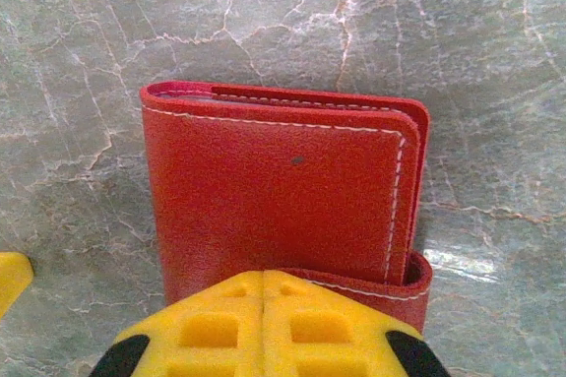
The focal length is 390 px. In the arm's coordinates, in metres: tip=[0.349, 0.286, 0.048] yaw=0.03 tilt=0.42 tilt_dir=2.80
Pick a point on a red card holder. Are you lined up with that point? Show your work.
Red card holder: pixel (278, 197)
Where the gripper would land: (276, 268)
Error right in the image ≈ 0.001 m
Error up in the image ≈ 0.021 m
Image right, in the arm's axes = (cos(yaw), sin(yaw)) = (cos(0.03), sin(0.03)) = (1.000, 0.030)
Image up, in the arm's axes = (-sin(yaw), cos(yaw)) = (-0.030, 1.000)
Move = error right * image right + error up * image up = 0.001 * (1.000, 0.030) + 0.021 * (-0.030, 1.000) = (0.000, 0.021) m
Goal = tip + move = (0.349, 0.286) + (0.000, 0.021) = (0.349, 0.307) m
Distance to move = sqrt(0.000^2 + 0.021^2) = 0.021 m
Lined up (within 0.02 m)? 0.021 >= 0.02, so no
